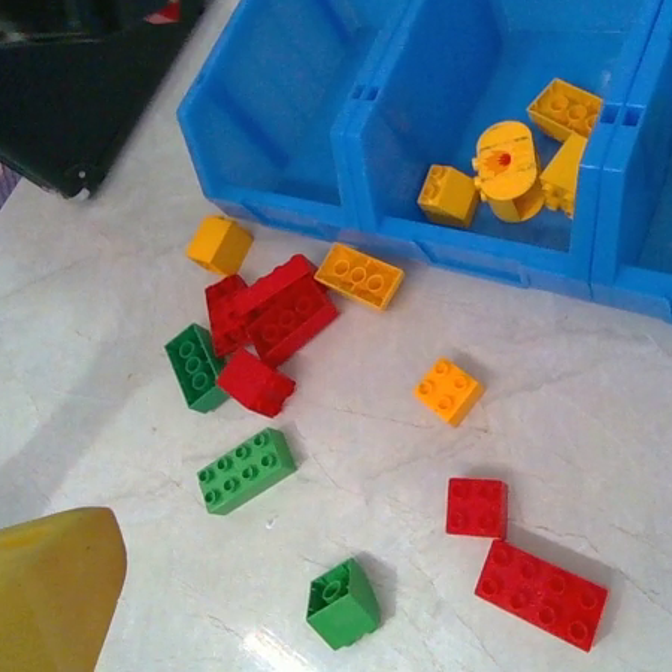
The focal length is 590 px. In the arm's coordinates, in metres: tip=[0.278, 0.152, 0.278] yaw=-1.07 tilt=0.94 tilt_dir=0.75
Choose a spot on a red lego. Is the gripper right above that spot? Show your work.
Red lego: pixel (556, 601)
Where the gripper would land: (565, 573)
Gap right in the picture ≈ -0.006 m
Gap up in the picture ≈ -0.013 m
Picture right, in the arm's axes = (cos(yaw), sin(yaw)) = (cos(-1.07), sin(-1.07)) = (0.480, -0.877)
Picture up, in the arm's axes = (-sin(yaw), cos(yaw)) = (0.877, 0.480)
Move = gap right × picture right + gap up × picture up = -0.006 × (0.480, -0.877) + (-0.013) × (0.877, 0.480) = (-0.014, -0.001) m
Goal = tip + move = (0.278, 0.152) + (-0.014, -0.001) = (0.264, 0.151) m
Length of the move = √((-0.014)² + (-0.001)²) = 0.014 m
Lined up (within 0.02 m)? 0.014 < 0.02, so yes
